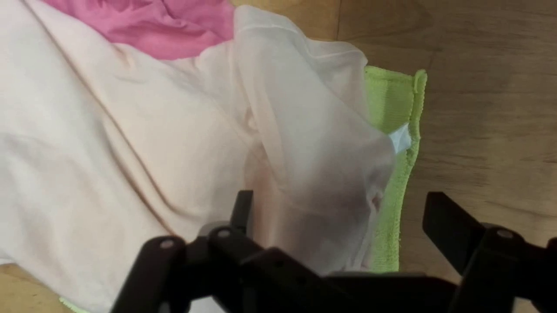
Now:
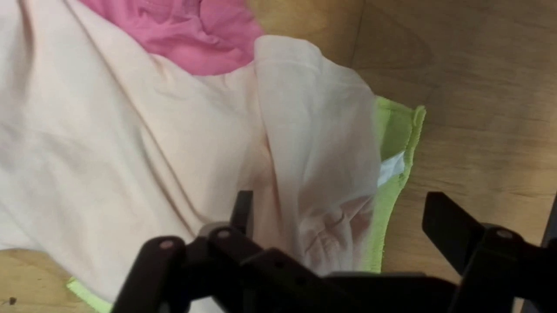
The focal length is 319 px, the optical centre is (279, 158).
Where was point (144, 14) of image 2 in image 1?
[104, 4]
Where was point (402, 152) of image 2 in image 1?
[406, 124]
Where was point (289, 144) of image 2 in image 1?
[268, 122]
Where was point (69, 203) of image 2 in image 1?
[32, 205]
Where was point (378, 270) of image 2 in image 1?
[395, 261]
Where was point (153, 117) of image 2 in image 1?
[116, 106]
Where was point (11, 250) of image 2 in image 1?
[3, 266]
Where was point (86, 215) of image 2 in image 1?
[51, 217]
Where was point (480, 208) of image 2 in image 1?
[509, 183]
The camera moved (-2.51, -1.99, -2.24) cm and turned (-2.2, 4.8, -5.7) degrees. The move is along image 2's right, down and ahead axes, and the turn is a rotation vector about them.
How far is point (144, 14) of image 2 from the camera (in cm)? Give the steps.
Same point in image 1: (104, 4)
Lens distortion: small
Corrected for the turn = (104, 4) rotated by (2.2, -4.8, 5.7) degrees = (82, -39)
Shift in x = 82 - 144 = -62 px
Pixels from centre = 82 - 279 = -197 px
Depth = (focal length * move right - pixels from centre * move ahead) / shift = (319 * (-2.51) - (-197) * (-2.24)) / (-62) = (-800.69 - 441.28) / (-62) = -1241.97 / (-62) = 20.0 cm
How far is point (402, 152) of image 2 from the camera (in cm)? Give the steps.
Same point in image 1: (406, 124)
Lens distortion: small
Corrected for the turn = (406, 124) rotated by (2.2, -4.8, 5.7) degrees = (380, 124)
Shift in y = 124 - 152 = -28 px
Pixels from centre = 124 - 158 = -34 px
Depth = (focal length * move down - pixels from centre * move ahead) / shift = (319 * (-1.99) - (-34) * (-2.24)) / (-28) = (-634.81 - 76.16) / (-28) = -710.97 / (-28) = 25.4 cm
